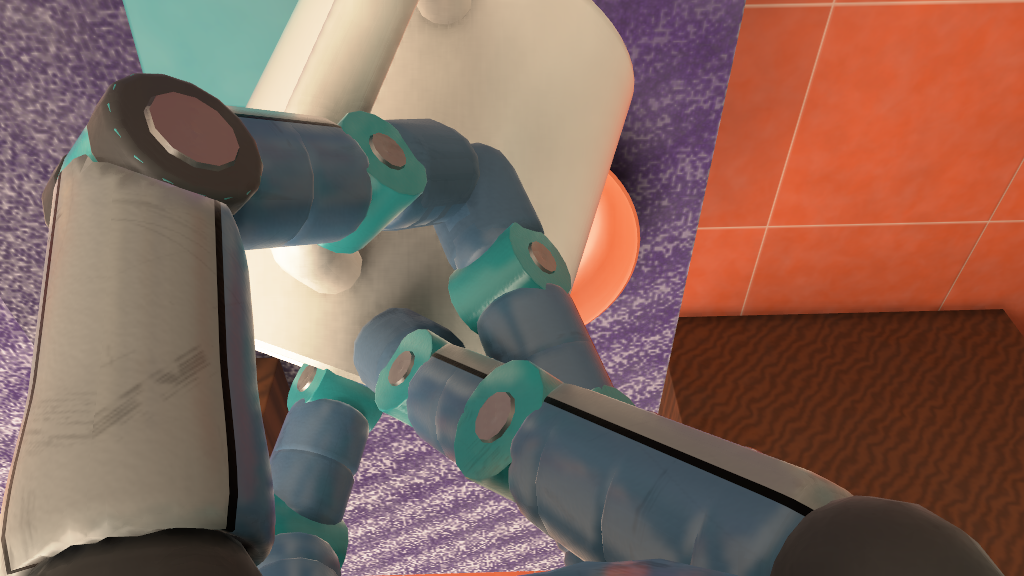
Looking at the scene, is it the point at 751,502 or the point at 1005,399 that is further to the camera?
the point at 1005,399

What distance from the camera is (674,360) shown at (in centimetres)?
136.2

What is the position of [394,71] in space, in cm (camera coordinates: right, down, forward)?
(-2.3, -4.2, 14.0)

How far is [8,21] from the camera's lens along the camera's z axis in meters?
0.386

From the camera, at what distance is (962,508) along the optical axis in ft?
3.724

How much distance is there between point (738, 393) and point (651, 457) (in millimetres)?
1317

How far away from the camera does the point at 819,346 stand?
138.5 centimetres

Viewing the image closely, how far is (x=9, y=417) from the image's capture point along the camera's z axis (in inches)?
24.49

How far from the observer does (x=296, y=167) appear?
0.077m

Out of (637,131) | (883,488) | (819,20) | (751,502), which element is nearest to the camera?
(751,502)

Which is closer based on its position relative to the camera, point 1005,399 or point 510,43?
point 510,43

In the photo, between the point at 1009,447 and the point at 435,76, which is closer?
the point at 435,76

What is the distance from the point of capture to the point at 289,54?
0.152 meters

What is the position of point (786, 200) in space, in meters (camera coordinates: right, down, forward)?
(0.476, -0.152, 1.254)

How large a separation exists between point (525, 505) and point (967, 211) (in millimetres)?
1460

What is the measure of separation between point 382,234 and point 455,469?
0.592 meters

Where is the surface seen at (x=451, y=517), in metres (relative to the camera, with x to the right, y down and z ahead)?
(-0.063, 0.240, 0.756)

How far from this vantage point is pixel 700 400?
4.244 feet

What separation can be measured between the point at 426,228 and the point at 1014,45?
4.107 feet

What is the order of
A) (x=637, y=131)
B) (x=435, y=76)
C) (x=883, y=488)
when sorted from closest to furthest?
(x=435, y=76)
(x=637, y=131)
(x=883, y=488)

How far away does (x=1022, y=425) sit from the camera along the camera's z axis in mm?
1248

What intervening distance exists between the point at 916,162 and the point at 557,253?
1298 millimetres

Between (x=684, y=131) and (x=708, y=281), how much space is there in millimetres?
979
